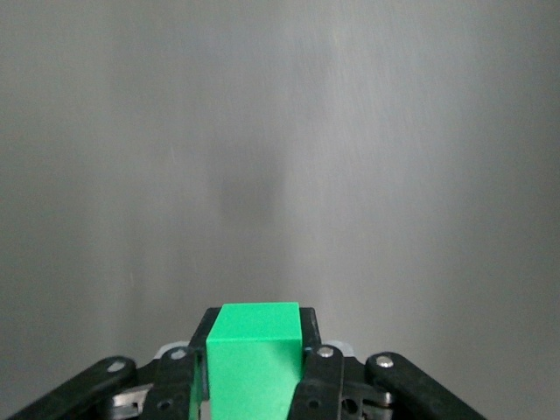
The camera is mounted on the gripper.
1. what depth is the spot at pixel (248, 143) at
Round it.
24 cm
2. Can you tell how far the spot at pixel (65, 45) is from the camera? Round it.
23 cm
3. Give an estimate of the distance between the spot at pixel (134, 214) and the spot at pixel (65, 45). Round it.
12 cm
